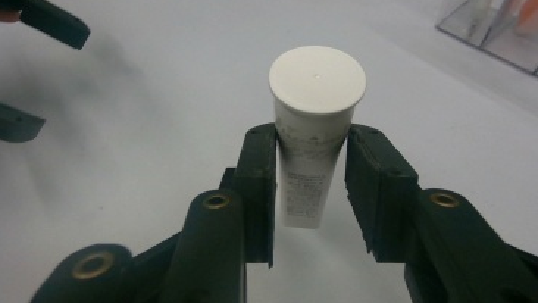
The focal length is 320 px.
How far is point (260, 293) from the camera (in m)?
0.164
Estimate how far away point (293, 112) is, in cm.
7.9
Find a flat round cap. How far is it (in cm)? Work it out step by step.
Position in the image: (316, 78)
Edges: (269, 80), (365, 80)
Size in pixels = 365 - 269 = 96 px
Real size ≈ 2.5 cm
Distance = focal length * real size / size in pixels = 320 * 2.5 / 96 = 8.3 cm
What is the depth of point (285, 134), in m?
0.089
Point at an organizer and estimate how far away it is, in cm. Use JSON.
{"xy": [525, 22], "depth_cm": 22.0}
